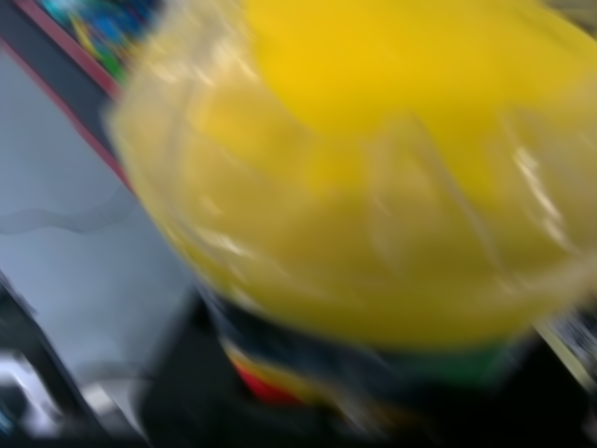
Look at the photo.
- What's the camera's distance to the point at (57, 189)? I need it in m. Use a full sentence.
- Along the camera's viewing axis, the point at (57, 189) is 1.38m out.
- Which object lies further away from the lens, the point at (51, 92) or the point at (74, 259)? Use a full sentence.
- From the camera's viewpoint, the farther of the point at (51, 92) and the point at (74, 259) is the point at (51, 92).
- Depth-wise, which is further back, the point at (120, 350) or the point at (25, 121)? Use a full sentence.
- As for the point at (120, 350) and the point at (25, 121), the farther away is the point at (25, 121).
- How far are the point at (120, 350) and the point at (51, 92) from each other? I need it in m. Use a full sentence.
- In the real scene, the point at (120, 350) and the point at (51, 92) are separated by 0.97m, point to point.
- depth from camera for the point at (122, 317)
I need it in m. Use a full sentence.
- The estimated depth of the point at (122, 317) from the camera is 1.19m.
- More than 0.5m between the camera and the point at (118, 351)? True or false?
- True.
